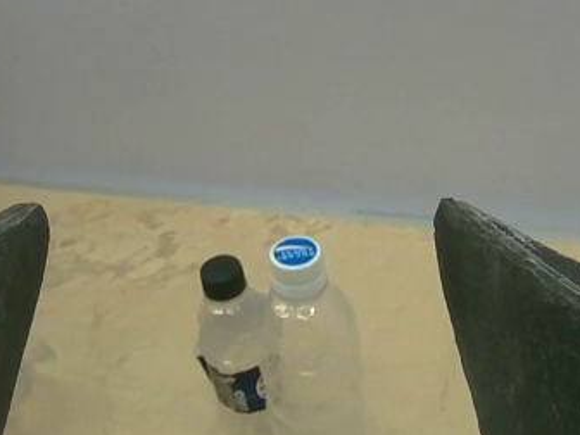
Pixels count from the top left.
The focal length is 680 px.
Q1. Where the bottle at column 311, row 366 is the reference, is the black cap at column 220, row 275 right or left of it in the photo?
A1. Left.

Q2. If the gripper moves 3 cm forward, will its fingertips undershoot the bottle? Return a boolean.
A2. True

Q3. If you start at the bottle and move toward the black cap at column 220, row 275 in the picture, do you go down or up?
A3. Up.

